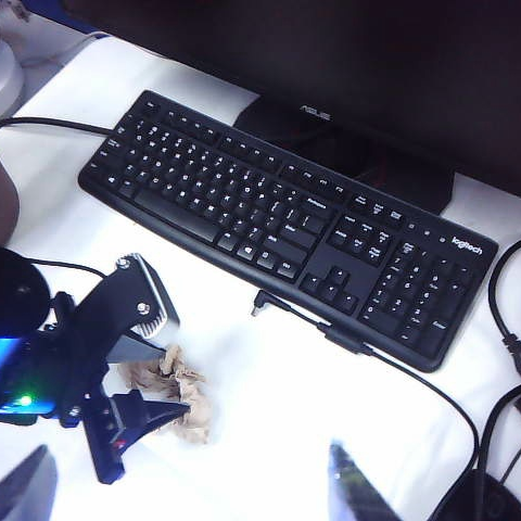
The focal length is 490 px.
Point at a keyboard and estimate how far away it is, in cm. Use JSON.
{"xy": [390, 271], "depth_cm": 49.3}
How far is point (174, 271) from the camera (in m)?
0.540
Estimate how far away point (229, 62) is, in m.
0.466
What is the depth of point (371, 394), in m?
0.463
